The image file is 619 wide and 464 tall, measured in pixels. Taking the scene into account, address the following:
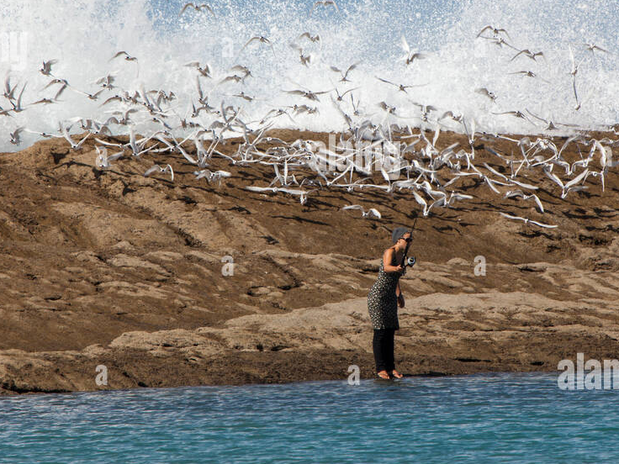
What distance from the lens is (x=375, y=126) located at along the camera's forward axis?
24365 millimetres

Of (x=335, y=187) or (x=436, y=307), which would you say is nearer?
(x=436, y=307)

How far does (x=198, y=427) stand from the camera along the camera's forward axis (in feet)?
32.9

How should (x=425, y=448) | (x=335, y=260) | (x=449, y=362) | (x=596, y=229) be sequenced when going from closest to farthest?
(x=425, y=448)
(x=449, y=362)
(x=335, y=260)
(x=596, y=229)

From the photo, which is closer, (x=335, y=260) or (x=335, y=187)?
(x=335, y=260)

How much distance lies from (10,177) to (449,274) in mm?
9198

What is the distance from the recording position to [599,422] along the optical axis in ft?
33.5

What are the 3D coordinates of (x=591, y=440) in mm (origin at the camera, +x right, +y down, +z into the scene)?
(2414, 1788, 9322)

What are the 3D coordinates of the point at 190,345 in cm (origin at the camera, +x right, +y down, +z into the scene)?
(-145, 139, 1348)

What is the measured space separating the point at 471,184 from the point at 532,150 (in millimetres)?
2566

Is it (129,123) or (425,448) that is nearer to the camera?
(425,448)

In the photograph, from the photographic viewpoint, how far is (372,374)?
43.1 ft

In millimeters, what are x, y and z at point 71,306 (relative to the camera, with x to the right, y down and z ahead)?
(-3243, 1014, 15134)

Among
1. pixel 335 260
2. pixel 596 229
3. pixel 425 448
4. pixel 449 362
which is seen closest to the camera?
pixel 425 448

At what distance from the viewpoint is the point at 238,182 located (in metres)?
22.6

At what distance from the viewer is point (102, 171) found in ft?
73.1

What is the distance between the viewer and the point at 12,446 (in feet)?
30.2

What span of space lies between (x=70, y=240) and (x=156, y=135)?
14.8 ft

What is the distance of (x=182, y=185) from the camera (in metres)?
22.0

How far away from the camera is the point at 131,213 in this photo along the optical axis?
68.4ft

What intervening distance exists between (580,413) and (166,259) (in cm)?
859

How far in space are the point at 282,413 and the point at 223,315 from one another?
515 cm

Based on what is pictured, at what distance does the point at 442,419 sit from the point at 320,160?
13.3m
